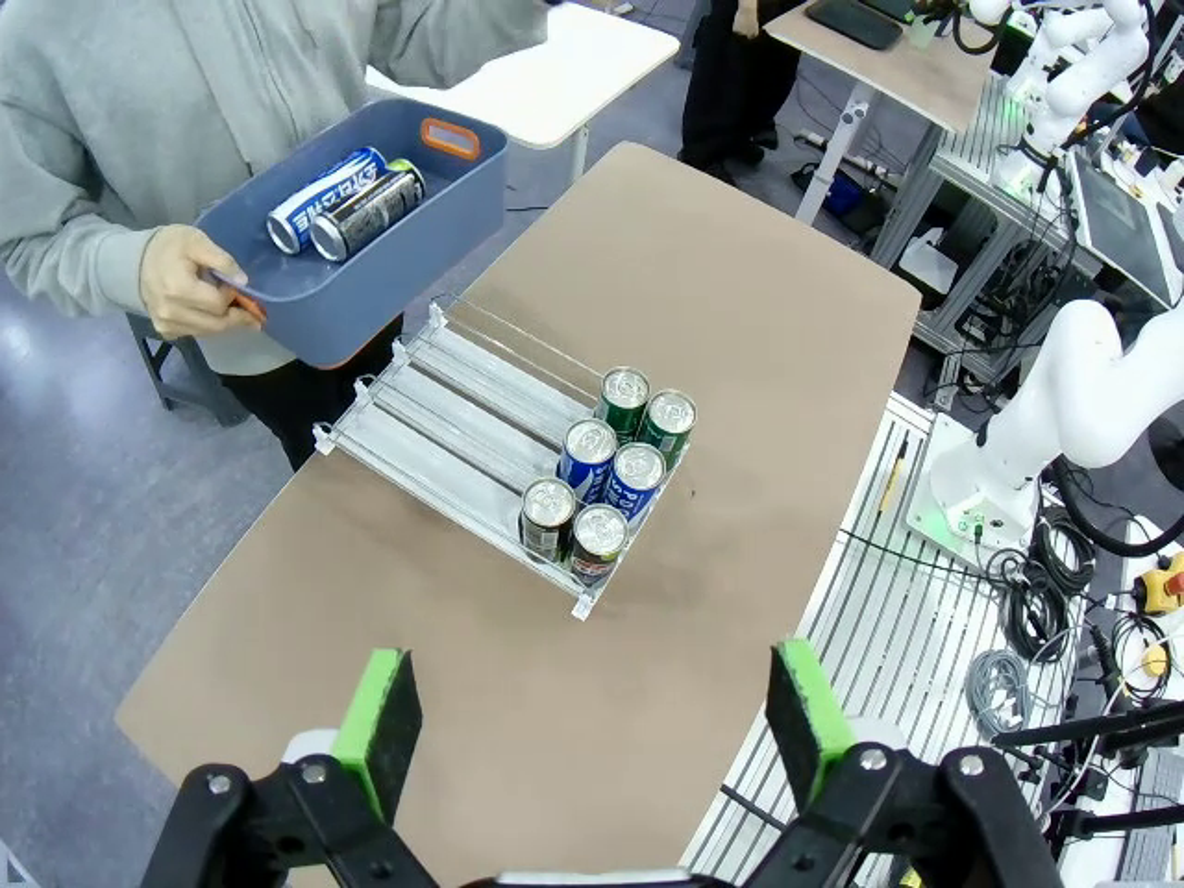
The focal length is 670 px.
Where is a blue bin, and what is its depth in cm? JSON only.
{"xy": [322, 306], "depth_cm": 51.6}
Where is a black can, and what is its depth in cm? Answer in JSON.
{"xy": [548, 500], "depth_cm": 63.3}
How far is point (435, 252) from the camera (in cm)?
61.5
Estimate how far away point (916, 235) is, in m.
2.124
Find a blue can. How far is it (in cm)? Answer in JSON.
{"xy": [289, 222], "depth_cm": 56.3}
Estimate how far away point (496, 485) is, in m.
0.762
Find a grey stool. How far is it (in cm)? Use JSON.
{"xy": [208, 396], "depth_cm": 161.5}
